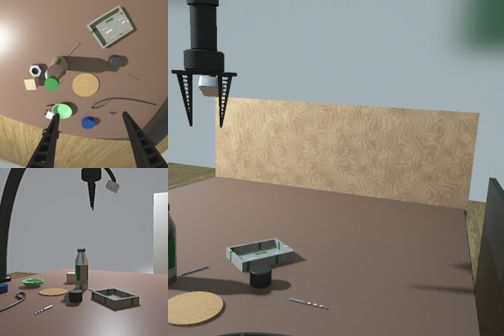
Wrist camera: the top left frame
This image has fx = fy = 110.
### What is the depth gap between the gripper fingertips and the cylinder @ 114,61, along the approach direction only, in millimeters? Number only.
252

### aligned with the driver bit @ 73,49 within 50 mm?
Yes

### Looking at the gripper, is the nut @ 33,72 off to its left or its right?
left

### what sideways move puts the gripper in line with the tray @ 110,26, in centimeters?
right by 8.7

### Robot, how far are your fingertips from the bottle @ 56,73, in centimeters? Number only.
17.2

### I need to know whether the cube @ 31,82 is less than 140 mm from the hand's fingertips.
No

